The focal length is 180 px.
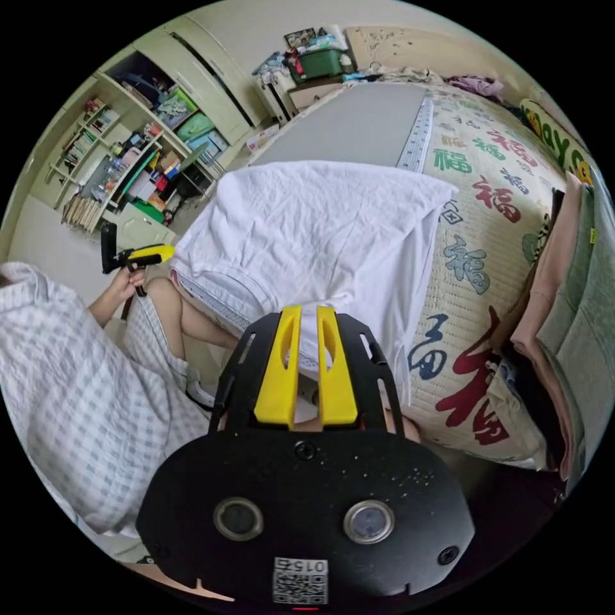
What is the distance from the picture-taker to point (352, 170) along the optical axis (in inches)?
15.92

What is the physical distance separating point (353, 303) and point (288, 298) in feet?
0.428

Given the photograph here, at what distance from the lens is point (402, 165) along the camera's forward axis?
36.5cm

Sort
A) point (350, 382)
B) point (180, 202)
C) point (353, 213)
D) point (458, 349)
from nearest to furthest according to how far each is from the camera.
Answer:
point (350, 382)
point (458, 349)
point (353, 213)
point (180, 202)

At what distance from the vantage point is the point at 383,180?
0.367m

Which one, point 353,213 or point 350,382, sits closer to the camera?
point 350,382

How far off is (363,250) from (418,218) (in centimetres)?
15.5

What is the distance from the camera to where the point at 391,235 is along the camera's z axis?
0.331 metres

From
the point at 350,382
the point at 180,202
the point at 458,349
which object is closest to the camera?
the point at 350,382

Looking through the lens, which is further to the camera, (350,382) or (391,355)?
(391,355)

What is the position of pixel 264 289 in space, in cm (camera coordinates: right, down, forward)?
(-9.7, -5.4, 38.3)

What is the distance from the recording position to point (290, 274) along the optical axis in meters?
0.380

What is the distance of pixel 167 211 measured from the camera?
6.881 feet

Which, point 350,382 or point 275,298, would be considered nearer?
point 350,382

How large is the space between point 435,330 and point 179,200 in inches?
141.72

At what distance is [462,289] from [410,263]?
0.389 feet

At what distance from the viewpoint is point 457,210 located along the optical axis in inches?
11.78

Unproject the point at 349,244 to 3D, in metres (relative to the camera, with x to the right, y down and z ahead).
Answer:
(0.084, -0.146, 0.354)

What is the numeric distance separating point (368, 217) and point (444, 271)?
0.199 m

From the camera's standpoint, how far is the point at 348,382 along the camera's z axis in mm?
71

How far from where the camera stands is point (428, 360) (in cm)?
27.6

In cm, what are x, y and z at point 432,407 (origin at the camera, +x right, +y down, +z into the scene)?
(22.9, 17.2, 26.4)

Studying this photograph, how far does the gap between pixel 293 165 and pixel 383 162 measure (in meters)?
0.294
